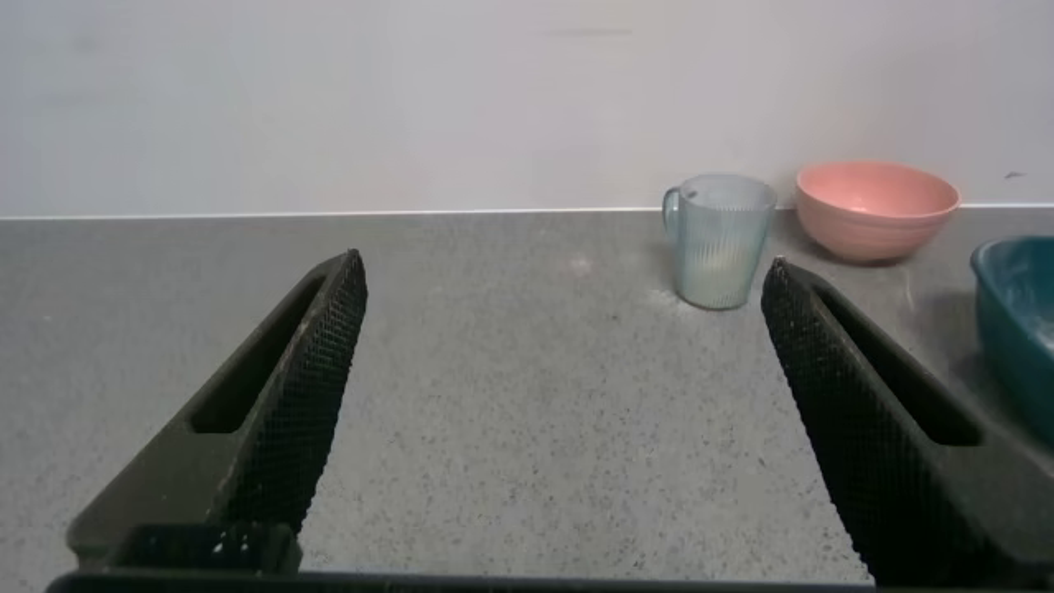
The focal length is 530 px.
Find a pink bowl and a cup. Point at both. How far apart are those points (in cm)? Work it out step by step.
Pink bowl: at (858, 190), depth ~ 59.5 cm
Cup: at (712, 219), depth ~ 46.0 cm
Offset in the image plane ~ 22.2 cm
Depth offset = 59.5 - 46.0 = 13.5 cm
Distance = sqrt(offset in the image plane**2 + depth offset**2) = sqrt(22.2**2 + 13.5**2) = 26.0 cm
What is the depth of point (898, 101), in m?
0.60
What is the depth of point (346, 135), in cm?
70.2
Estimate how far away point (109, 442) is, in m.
0.42
